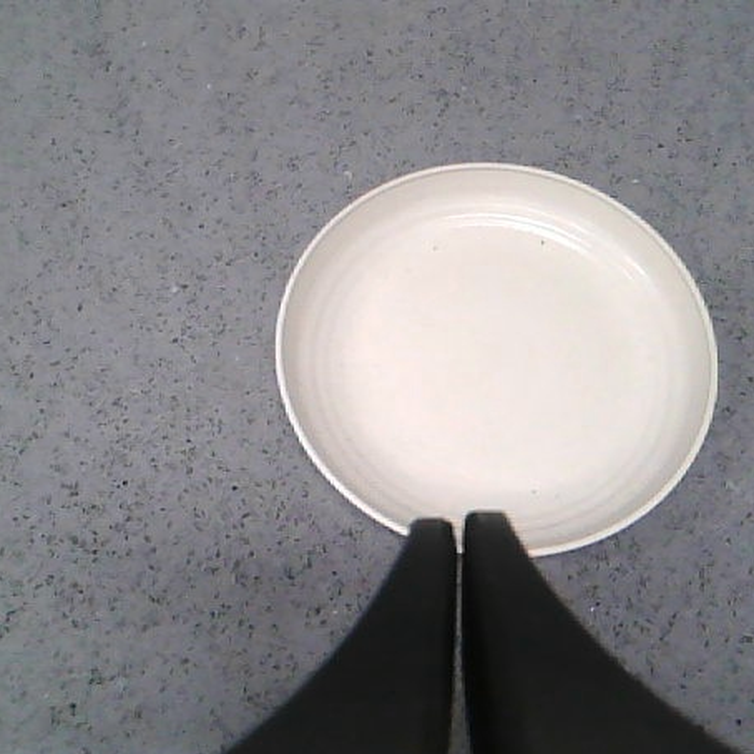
**Does the TCP fall short of the white plate seen at (495,341) after 20 centimeters along its heading?**
yep

**How far must the arm move sideways so the gripper is aligned with the white plate seen at (495,341) in centimetres?**
The TCP must translate sideways to align with the white plate seen at (495,341), by 2.3 centimeters right.

